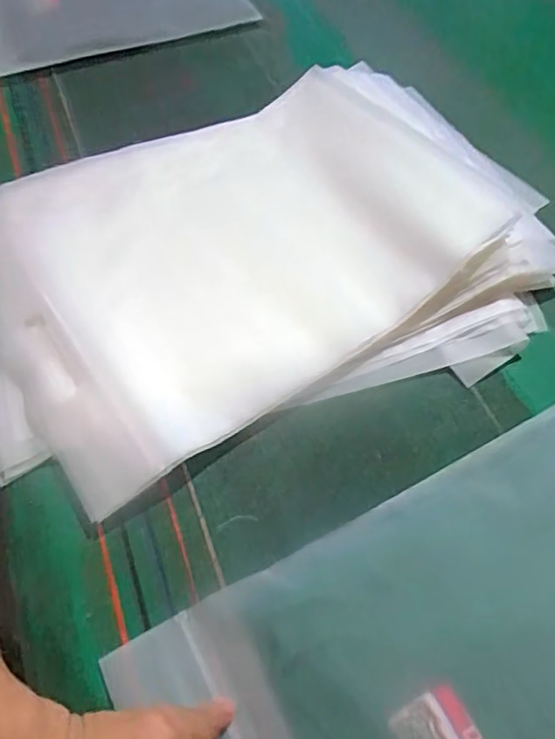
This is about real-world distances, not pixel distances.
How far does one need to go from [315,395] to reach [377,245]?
0.149m

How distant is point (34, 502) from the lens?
363 millimetres

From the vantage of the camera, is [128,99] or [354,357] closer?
[354,357]

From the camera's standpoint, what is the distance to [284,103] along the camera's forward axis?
1.814 ft

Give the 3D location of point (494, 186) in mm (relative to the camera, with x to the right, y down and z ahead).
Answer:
(178, -152, 481)

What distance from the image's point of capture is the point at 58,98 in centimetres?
62.2

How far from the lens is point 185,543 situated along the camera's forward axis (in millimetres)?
358

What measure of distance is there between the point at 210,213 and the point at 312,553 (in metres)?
0.300

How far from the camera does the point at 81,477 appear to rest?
366 millimetres

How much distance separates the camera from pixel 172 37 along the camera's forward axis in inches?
25.71

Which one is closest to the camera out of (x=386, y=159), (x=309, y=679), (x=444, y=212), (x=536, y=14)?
(x=309, y=679)

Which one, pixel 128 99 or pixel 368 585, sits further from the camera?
pixel 128 99

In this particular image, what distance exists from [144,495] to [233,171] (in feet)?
1.002

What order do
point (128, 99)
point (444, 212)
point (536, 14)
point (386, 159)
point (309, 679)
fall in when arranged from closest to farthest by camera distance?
point (309, 679) → point (444, 212) → point (386, 159) → point (128, 99) → point (536, 14)

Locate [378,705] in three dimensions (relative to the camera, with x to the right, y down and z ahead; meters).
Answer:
(0.052, 0.176, 0.309)

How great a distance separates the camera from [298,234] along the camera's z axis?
49.5 cm

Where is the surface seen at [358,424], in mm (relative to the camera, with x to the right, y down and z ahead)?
(57, 38, 408)

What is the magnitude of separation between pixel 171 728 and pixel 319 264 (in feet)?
1.145

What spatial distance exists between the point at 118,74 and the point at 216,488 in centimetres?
55.1

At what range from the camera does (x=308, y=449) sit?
397 millimetres

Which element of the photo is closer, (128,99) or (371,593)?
(371,593)

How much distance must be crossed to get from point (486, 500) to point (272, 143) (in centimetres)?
35.6

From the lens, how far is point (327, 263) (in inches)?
19.05
